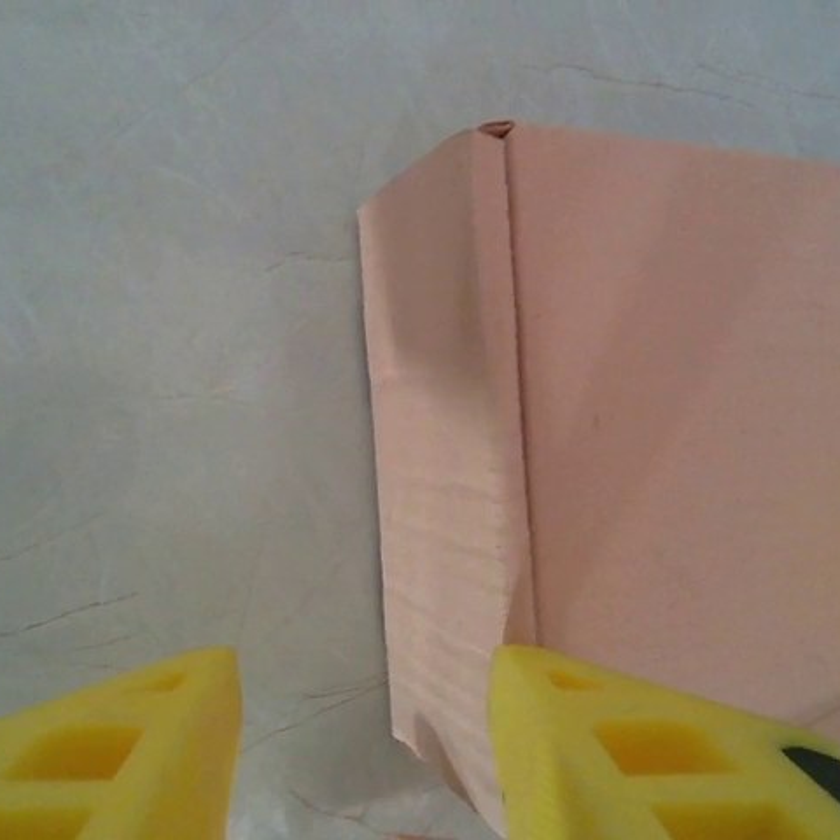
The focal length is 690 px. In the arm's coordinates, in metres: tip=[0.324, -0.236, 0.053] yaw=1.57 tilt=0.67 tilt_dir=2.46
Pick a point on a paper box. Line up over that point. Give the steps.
Paper box: pixel (686, 438)
Where the gripper would land: (277, 627)
Error right in the picture ≈ 0.049 m
Error up in the picture ≈ 0.033 m
Picture right, in the arm's axes = (cos(yaw), sin(yaw)) = (cos(1.57), sin(1.57)) = (0.001, 1.000)
Picture up, in the arm's axes = (-sin(yaw), cos(yaw)) = (-1.000, 0.001)
Move = error right × picture right + error up × picture up = 0.049 × (0.001, 1.000) + 0.033 × (-1.000, 0.001) = (-0.033, 0.049) m
Goal = tip + move = (0.324, -0.236) + (-0.033, 0.049) = (0.291, -0.187) m
Length of the move = √((-0.033)² + 0.049²) = 0.059 m
Lined up to begin with (within 0.02 m)? 0.059 ≥ 0.02, so no
